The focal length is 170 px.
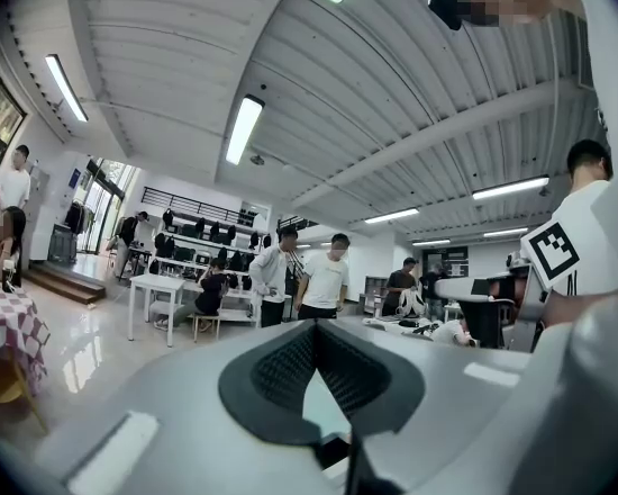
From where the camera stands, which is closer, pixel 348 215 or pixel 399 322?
pixel 399 322

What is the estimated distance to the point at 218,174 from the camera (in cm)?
328.2

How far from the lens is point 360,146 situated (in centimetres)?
204.9

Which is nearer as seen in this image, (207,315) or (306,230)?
(207,315)

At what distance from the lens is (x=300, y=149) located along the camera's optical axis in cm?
229.6

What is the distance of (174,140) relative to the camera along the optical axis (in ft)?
6.960

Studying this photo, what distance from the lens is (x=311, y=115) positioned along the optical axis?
165.5cm

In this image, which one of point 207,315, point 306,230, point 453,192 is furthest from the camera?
point 306,230

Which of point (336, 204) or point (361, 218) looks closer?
point (336, 204)

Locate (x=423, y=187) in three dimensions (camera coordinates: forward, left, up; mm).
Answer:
(2655, -2120, 1109)

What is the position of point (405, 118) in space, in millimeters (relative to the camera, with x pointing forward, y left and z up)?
(1443, -1074, 1451)

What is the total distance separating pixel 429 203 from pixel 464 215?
4.097 feet

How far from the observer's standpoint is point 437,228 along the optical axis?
4456 mm

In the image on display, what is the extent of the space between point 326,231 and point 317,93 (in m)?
4.094

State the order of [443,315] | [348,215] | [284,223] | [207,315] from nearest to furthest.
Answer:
[207,315], [443,315], [348,215], [284,223]

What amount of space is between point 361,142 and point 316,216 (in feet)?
9.196

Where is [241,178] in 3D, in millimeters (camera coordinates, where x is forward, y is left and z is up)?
(3380, 1485, 1482)

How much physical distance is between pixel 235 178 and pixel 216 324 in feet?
9.877

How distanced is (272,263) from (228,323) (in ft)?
7.327

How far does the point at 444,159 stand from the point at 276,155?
259.0cm

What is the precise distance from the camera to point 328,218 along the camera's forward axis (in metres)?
4.865

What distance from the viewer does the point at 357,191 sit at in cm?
332.4

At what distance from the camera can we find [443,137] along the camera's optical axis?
1357mm
